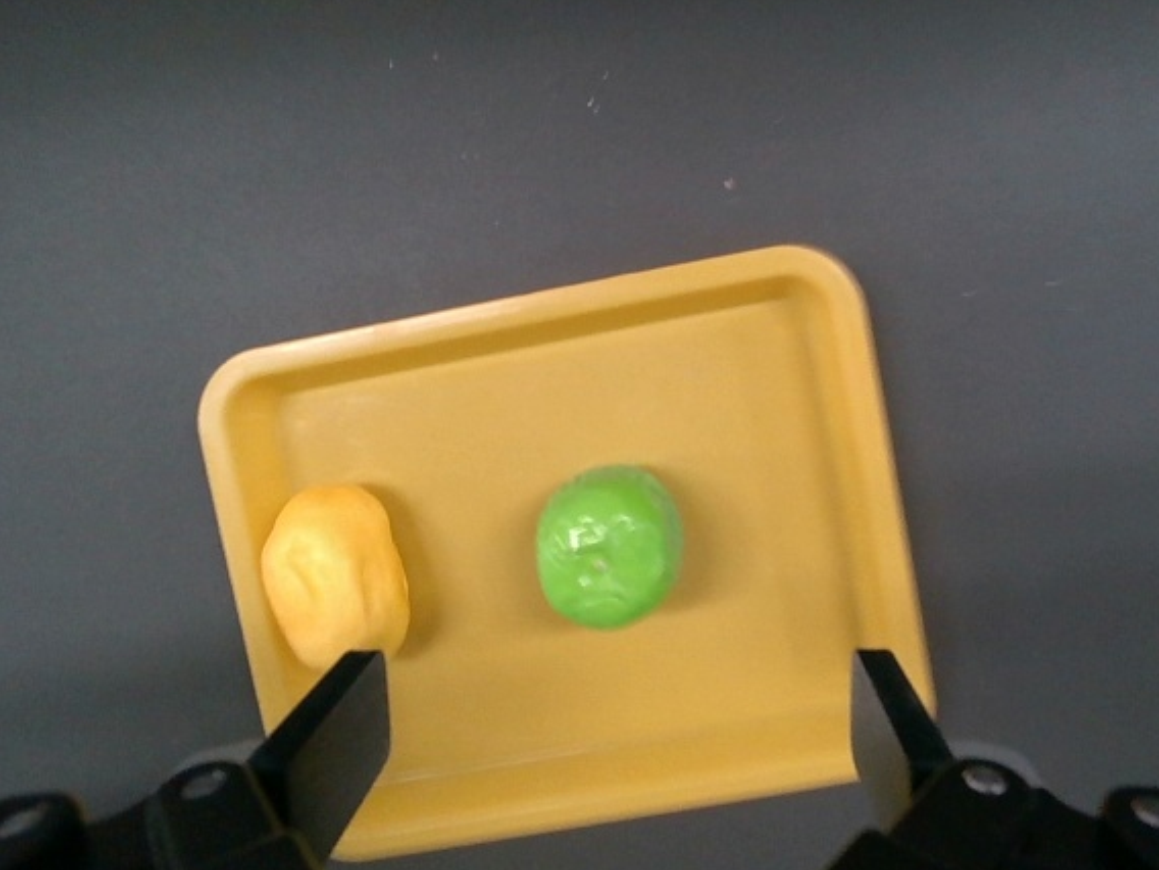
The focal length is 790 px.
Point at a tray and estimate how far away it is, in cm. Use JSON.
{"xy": [721, 374], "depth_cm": 41.1}
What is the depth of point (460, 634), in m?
0.422
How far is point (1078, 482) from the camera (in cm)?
40.9
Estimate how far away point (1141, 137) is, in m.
0.398
